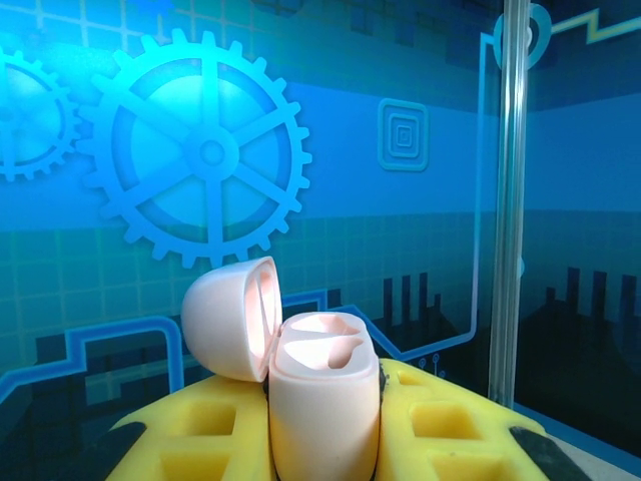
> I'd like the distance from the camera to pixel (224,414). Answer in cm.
7.0
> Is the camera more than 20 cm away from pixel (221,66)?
yes
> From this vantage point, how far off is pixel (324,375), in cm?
6.8
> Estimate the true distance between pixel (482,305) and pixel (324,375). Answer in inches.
32.3
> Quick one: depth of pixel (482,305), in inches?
31.8
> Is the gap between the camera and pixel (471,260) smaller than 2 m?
yes
